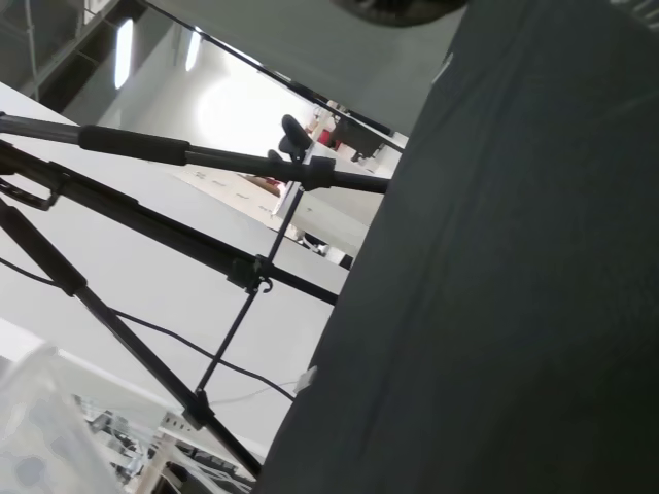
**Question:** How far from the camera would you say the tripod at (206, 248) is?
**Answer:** 81.7 centimeters

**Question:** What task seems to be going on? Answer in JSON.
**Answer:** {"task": "unclear", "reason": "nothing is visibly being gripped or moved"}

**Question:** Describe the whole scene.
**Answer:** The view is tilted, with a large dark surface filling the right side and the black legs of a tripod crossing the left. Behind them are white walls or panels, a thin black cable, and cluttered items in the background. Bright lights show at the upper left, and something pale and translucent is blurred at the lower left.

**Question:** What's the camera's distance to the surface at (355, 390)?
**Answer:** 40.2 centimeters

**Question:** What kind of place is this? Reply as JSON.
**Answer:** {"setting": "indoor workspace or lab"}

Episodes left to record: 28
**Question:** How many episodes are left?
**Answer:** 28 episodes

